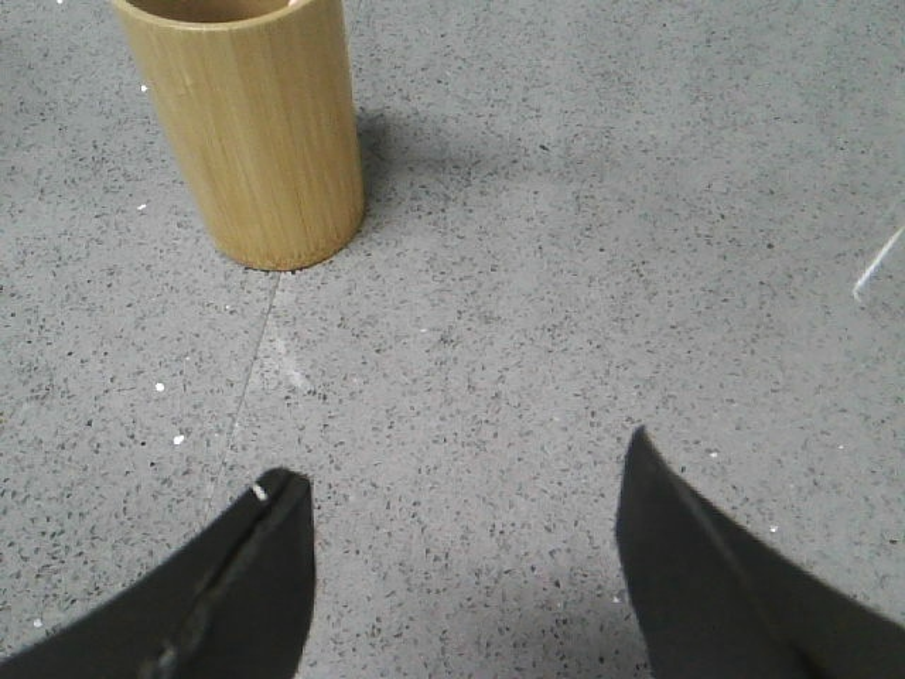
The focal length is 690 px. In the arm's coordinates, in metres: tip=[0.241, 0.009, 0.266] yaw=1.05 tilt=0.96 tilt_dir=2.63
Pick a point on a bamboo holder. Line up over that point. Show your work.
Bamboo holder: at (246, 77)
Spot straight below the gripper: (471, 667)
Gap right in the image: about -0.073 m
Gap up in the image: about 0.170 m
Image right, in the arm's axes = (cos(yaw), sin(yaw)) = (cos(1.05), sin(1.05)) = (0.498, 0.867)
Image up, in the arm's axes = (-sin(yaw), cos(yaw)) = (-0.867, 0.498)
Move = gap right * image right + gap up * image up = -0.073 * (0.498, 0.867) + 0.170 * (-0.867, 0.498) = (-0.184, 0.021) m
Goal = tip + move = (0.241, 0.009) + (-0.184, 0.021) = (0.057, 0.030) m
Length of the move = sqrt((-0.184)^2 + 0.021^2) = 0.185 m
Already lined up (within 0.02 m)? 0.185 >= 0.02, so no
